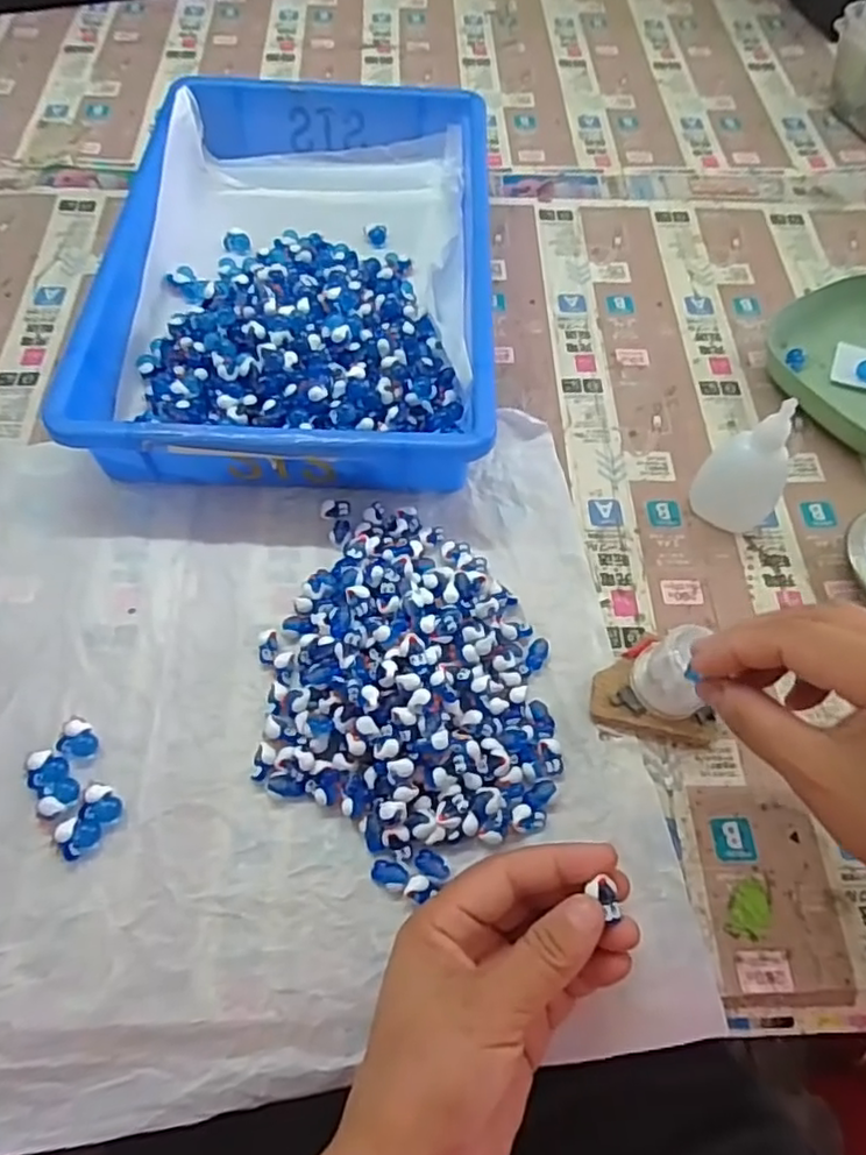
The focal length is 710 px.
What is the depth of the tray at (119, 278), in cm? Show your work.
Edges: (42, 405), (497, 405)
Real size ≈ 31.7 cm
Size in the image = 497 − 42 = 455 px
Distance from the camera = focal length × real size / size in the image = 710 × 31.7 / 455 = 49.5 cm
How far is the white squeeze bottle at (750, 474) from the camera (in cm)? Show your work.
Edges: (792, 398), (719, 529)
Real size ≈ 8.6 cm
Size in the image = √((792 − 719)² + (529 − 398)²) = 150 px
Distance from the camera = focal length × real size / size in the image = 710 × 8.6 / 150 = 40.7 cm
